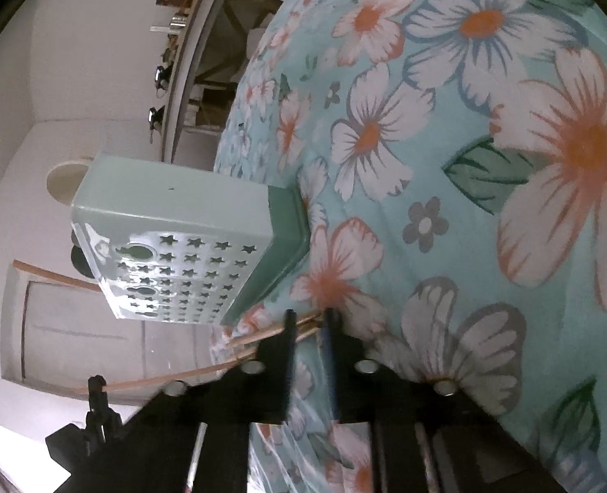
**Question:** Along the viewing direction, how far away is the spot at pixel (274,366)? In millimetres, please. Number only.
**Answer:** 80

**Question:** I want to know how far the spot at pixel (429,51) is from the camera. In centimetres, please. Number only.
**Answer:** 6.6

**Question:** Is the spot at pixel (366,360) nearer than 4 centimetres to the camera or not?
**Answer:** Nope

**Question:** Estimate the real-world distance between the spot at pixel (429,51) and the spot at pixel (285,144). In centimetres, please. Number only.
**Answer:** 13.2

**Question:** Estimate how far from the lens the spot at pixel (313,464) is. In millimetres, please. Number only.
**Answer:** 107

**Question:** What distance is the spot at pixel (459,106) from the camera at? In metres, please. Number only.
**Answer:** 0.061

